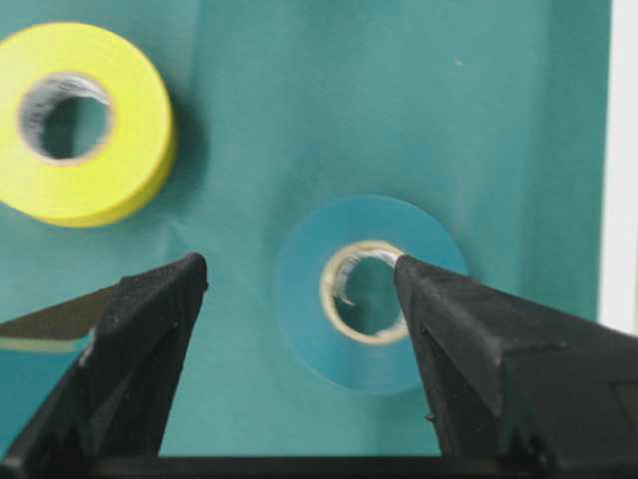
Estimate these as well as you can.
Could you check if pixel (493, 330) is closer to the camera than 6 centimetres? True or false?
False.

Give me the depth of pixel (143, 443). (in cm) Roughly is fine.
About 12 centimetres.

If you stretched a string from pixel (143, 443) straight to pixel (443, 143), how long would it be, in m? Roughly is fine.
About 0.18 metres.

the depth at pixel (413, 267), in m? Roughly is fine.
About 0.14 metres.

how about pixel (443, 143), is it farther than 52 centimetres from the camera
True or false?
False.

